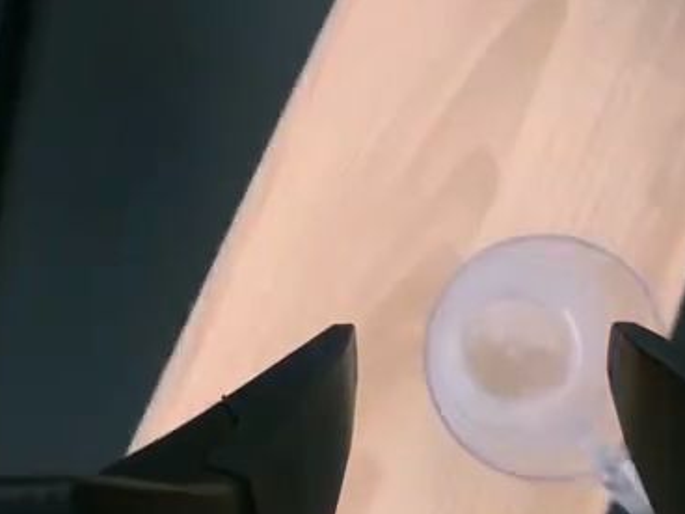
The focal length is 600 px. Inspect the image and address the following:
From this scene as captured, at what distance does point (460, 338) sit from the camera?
0.847 feet

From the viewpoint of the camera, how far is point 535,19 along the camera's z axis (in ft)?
0.89

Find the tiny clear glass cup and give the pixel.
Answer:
(525, 373)

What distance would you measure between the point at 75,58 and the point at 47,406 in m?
0.19

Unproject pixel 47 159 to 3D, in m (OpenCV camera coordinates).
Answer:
(-0.158, -0.053, 0.352)

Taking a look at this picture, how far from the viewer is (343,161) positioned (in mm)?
277

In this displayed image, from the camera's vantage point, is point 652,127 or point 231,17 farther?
point 231,17

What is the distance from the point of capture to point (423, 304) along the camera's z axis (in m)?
0.26

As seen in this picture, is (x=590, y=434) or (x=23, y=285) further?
(x=23, y=285)

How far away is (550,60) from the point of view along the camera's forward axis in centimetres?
26.8

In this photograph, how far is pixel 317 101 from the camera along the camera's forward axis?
28.3cm

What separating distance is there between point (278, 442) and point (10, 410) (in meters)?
0.32

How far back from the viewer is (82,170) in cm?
34.7

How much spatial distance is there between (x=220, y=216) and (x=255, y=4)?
12.1cm

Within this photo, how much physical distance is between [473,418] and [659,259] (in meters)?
0.11

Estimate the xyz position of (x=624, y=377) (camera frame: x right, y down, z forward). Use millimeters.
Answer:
(46, 20, 93)

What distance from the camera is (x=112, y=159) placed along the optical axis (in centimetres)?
34.5

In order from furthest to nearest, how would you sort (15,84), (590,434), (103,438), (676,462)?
(15,84) > (103,438) > (590,434) > (676,462)
